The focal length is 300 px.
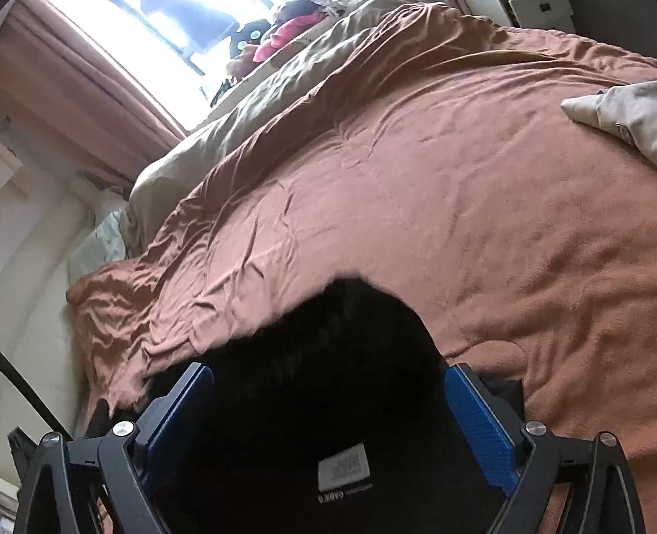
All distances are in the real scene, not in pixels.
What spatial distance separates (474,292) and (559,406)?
9.2 centimetres

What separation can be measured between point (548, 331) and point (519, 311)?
0.022 meters

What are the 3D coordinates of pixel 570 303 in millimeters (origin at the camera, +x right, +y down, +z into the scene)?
(129, 19, 121)

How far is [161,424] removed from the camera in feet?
0.235

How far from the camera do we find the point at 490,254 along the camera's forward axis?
7.00 inches

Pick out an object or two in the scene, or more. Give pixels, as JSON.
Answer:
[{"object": "black garment", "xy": [333, 392]}, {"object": "rust-brown blanket", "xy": [430, 188]}, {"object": "white nightstand", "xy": [527, 4]}]

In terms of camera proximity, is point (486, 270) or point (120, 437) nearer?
point (120, 437)

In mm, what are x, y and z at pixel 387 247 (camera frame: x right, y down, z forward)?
(49, -16, 248)

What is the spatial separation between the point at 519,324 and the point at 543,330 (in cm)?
1.5

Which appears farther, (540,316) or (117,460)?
(540,316)

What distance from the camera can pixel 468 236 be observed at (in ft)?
0.647

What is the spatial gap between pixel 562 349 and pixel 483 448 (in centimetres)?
8.5

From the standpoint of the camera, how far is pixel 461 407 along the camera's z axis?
0.314 feet

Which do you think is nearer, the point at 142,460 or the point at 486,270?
the point at 142,460

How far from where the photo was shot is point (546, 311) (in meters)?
0.131

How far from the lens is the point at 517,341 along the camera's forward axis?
0.138m

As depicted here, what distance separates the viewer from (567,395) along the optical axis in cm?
10.0

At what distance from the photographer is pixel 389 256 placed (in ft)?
0.788
